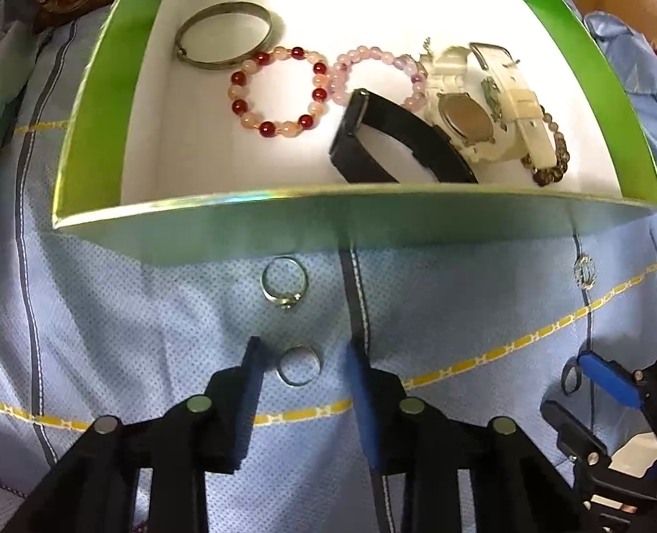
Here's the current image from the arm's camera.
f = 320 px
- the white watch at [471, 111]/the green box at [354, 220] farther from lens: the white watch
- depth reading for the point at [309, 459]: 4.7 in
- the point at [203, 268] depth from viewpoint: 4.9 in
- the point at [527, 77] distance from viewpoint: 6.9 in
